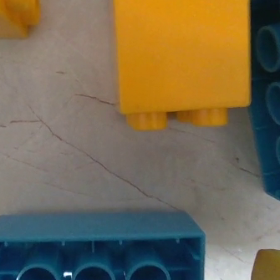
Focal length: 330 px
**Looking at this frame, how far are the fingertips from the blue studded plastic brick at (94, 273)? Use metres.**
0.009 m

